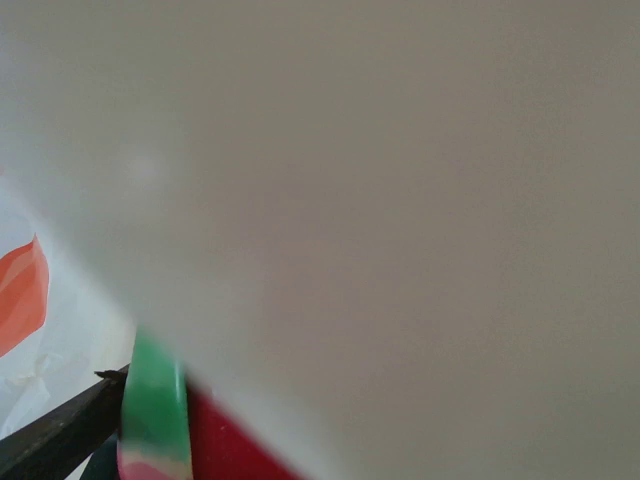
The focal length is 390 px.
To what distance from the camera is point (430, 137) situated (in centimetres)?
28.3

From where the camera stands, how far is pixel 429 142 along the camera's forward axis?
0.28 meters
